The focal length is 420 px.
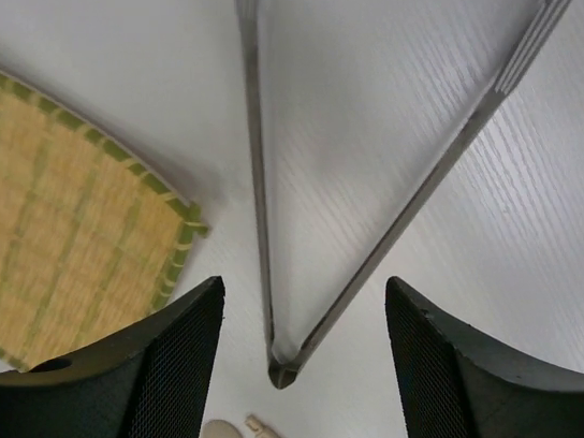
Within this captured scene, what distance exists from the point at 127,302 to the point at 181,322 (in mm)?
212

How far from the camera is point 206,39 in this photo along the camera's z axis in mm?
233

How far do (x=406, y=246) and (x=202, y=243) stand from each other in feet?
0.423

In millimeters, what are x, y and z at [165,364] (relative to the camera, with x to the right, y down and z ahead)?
(-27, 31, 91)

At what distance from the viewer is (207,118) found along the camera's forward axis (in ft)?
0.812

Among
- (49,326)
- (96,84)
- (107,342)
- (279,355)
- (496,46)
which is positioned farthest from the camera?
(49,326)

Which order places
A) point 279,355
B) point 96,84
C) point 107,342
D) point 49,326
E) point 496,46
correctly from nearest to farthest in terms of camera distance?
point 107,342 < point 496,46 < point 96,84 < point 279,355 < point 49,326

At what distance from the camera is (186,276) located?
28.6 cm

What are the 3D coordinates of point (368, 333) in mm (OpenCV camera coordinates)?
(51, 75, 273)

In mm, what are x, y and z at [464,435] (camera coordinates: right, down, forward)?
(31, 40, 74)

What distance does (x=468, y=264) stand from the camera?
0.245 metres

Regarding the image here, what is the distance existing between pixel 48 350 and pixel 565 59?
0.384 m

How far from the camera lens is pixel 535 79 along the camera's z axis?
8.15 inches

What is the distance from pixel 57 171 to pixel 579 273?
1.062 ft

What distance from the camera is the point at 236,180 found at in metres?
0.257

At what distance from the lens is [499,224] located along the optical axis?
0.234 meters

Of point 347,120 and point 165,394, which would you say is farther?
point 347,120

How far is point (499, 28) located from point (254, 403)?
28.7cm

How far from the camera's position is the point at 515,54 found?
205 millimetres

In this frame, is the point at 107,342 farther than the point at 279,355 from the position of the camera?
No

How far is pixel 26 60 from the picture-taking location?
25.8 cm

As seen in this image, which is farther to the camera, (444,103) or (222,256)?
(222,256)
